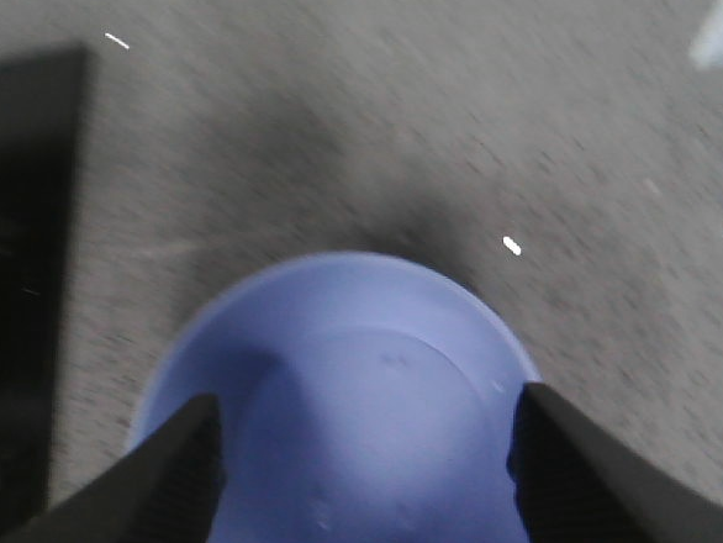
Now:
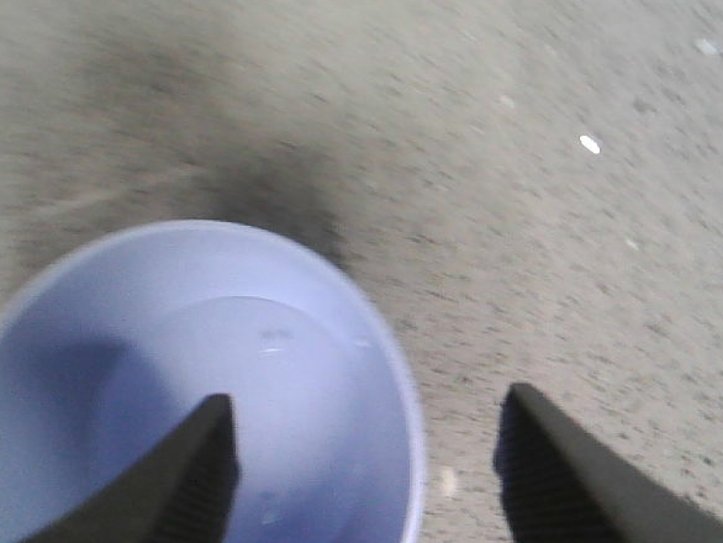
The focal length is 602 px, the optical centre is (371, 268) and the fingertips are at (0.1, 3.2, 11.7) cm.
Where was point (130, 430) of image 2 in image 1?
[272, 431]
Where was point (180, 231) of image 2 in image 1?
[339, 263]
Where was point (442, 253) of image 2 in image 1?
[575, 318]
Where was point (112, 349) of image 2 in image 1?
[268, 360]
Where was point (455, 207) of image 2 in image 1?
[593, 277]
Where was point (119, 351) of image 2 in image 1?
[273, 362]
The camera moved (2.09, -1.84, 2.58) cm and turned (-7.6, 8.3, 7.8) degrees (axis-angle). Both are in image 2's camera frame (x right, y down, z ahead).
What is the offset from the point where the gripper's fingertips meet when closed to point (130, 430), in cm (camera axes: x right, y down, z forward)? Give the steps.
Match in image 1: (272, 431)
Lens distortion: small
Without the rotation = (272, 431) rotated by (7.6, -8.3, -7.8) degrees = (202, 369)
Shift in x = 202 - 130 = 72 px
Pixels from centre = 202 - 371 = -169 px
Depth = (focal length · move right - pixels from centre · move ahead) / shift = (602 · 2.09 - (-169) · 2.58) / 72 = (1258.18 - (-436.02)) / 72 = 1694.2 / 72 = 23.5 cm
Right of the camera = (x - centre x) · depth / focal length = (130 - 371) · 23.5 / 602 = -9.4 cm
Down from the camera = (y - centre y) · depth / focal length = (430 - 268) · 23.5 / 602 = 6.3 cm
Offset = (right, down, depth) - fingertips = (-9.4, 6.3, 23.5) - (0.1, 3.2, 11.7) = (-9.5, 3.1, 11.8) cm
Is that point where the fingertips would close? no
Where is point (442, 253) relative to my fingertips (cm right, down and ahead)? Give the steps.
Match in image 1: (575, 318)
Lens distortion: small
Without the rotation = (575, 318) rotated by (7.6, -8.3, -7.8) degrees = (481, 216)
Shift in x = 481 - 442 = 39 px
Pixels from centre = 481 - 371 = 110 px
Depth = (focal length · move right - pixels from centre · move ahead) / shift = (602 · 2.09 - 110 · 2.58) / 39 = (1258.18 - 283.8) / 39 = 974.38 / 39 = 25.0 cm
Right of the camera = (x - centre x) · depth / focal length = (442 - 371) · 25.0 / 602 = 2.9 cm
Down from the camera = (y - centre y) · depth / focal length = (253 - 268) · 25.0 / 602 = -0.6 cm
Offset = (right, down, depth) - fingertips = (2.9, -0.6, 25.0) - (0.1, 3.2, 11.7) = (2.8, -3.8, 13.3) cm
Is that point where the fingertips would close? no
